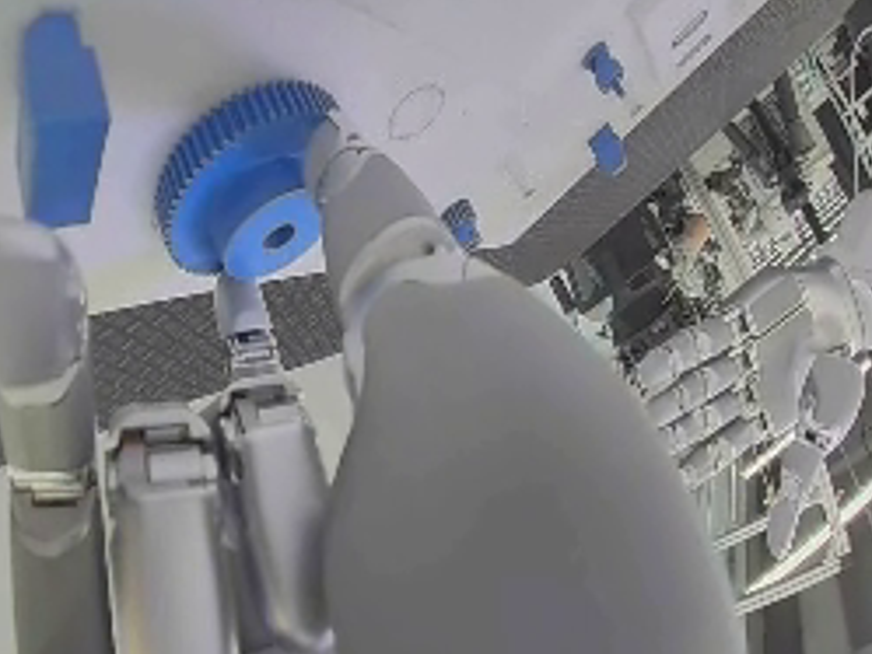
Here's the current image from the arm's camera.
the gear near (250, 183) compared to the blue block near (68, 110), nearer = the blue block
